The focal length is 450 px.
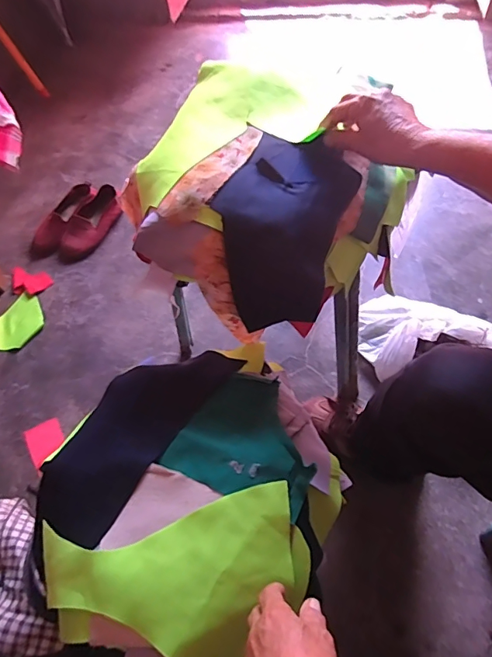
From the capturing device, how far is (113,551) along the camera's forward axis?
17.64 inches

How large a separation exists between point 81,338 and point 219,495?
605mm

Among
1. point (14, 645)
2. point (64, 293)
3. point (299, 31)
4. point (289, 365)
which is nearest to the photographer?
point (14, 645)

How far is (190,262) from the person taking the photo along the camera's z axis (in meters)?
0.518

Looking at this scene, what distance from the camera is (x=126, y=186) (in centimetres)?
59.8

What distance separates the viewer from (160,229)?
0.509 m

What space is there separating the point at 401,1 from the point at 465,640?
1.805 metres

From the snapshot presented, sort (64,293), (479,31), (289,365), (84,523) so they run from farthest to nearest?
(479,31) → (64,293) → (289,365) → (84,523)

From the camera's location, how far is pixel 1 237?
1127 mm

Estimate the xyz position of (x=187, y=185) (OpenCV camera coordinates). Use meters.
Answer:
(-0.066, -0.160, 0.513)

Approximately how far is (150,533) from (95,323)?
0.611 m

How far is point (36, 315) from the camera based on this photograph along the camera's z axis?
3.289ft

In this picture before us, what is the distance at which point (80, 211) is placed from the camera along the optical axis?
1092 mm

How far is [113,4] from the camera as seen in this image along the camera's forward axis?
1615 millimetres

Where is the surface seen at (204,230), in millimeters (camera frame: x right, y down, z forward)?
(-46, -109, 504)

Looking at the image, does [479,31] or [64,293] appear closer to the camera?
[64,293]

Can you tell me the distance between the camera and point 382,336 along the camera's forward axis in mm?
859

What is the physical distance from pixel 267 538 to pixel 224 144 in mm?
448

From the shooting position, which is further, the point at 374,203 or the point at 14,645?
the point at 14,645

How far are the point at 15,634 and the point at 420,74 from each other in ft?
6.218

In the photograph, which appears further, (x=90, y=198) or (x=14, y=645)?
(x=90, y=198)

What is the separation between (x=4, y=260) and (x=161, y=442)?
32.17 inches

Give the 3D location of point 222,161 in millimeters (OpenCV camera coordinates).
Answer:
(-28, -194, 529)
